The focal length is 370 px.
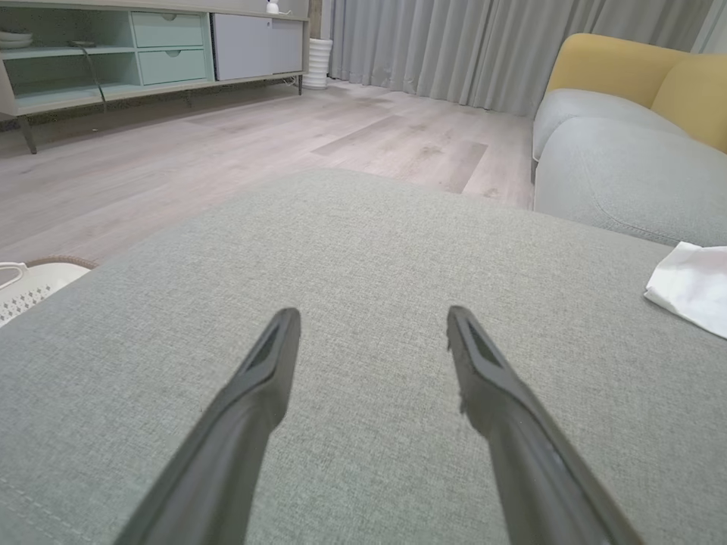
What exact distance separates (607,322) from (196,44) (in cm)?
224.5

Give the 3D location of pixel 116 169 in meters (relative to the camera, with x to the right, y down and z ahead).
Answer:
(-0.882, -0.366, 1.331)

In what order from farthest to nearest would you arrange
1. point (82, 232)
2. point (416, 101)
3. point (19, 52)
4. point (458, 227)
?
1. point (416, 101)
2. point (19, 52)
3. point (82, 232)
4. point (458, 227)

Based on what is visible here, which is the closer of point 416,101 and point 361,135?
point 361,135

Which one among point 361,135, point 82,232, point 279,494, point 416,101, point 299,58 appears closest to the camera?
point 279,494

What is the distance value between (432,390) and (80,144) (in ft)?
6.098

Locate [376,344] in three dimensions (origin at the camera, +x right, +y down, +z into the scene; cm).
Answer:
(0.8, 4.5, 22.5)

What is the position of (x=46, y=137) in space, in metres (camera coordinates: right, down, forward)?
(-1.319, -0.564, 1.534)

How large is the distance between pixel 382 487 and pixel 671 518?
133 mm

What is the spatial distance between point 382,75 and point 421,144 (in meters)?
1.992

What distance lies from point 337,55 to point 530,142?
224.2 cm

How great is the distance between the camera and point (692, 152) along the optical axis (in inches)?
36.99

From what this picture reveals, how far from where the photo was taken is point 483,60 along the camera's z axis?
128.64 inches

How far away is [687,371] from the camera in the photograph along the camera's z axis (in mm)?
221

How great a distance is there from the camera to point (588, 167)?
2.613ft

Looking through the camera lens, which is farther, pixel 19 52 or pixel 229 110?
pixel 229 110

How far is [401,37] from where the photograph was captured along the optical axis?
11.250 ft

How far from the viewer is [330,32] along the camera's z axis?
3617 mm

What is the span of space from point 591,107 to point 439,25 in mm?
2281

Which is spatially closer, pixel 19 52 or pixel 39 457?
pixel 39 457

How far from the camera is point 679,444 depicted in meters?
0.180

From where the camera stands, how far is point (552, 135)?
138.3 cm

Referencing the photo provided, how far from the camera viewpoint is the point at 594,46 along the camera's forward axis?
2264 millimetres
